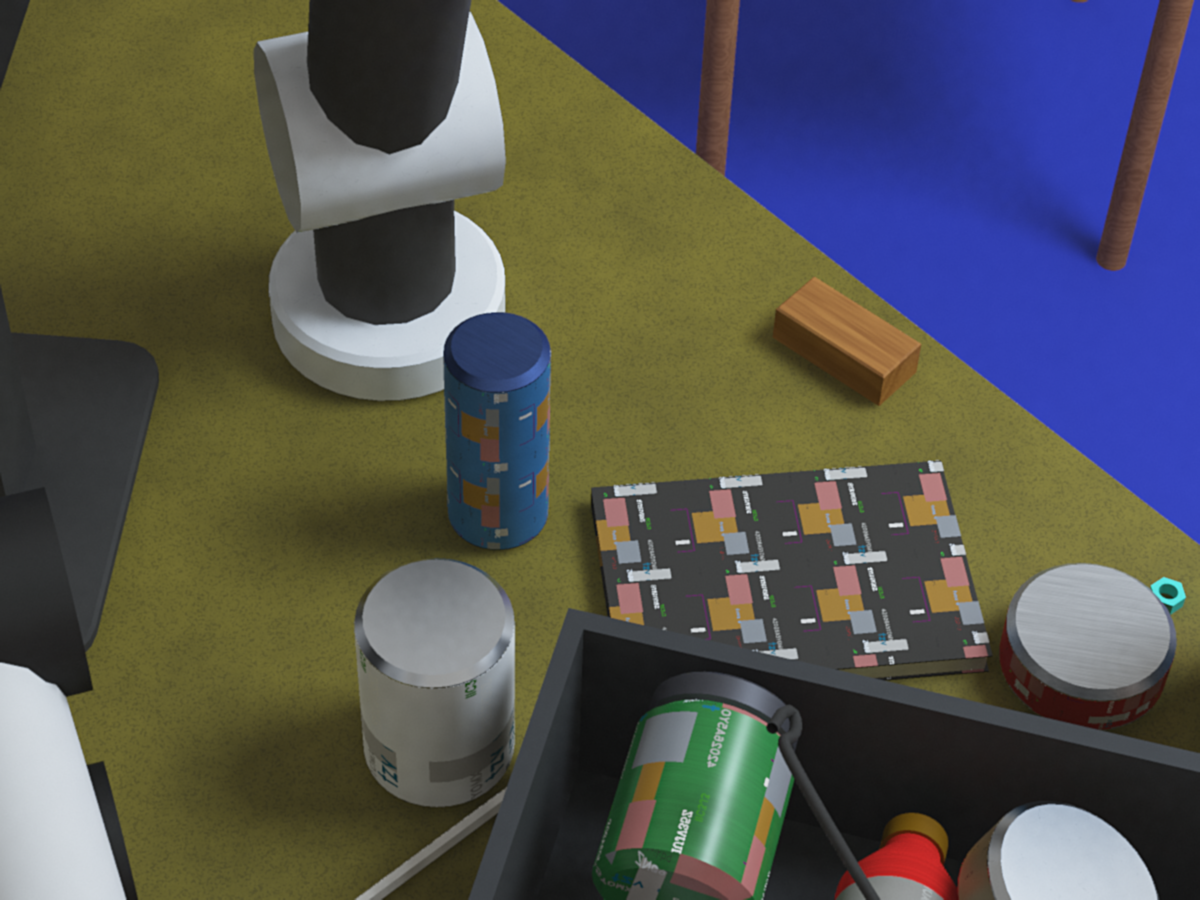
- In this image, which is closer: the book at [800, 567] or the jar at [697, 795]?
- The jar, it seems.
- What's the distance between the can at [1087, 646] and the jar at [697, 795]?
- My estimate is 28 cm.
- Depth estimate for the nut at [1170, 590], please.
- That's 136 cm.
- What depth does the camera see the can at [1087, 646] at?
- It's about 129 cm away.
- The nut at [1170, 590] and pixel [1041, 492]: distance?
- I get 9 cm.
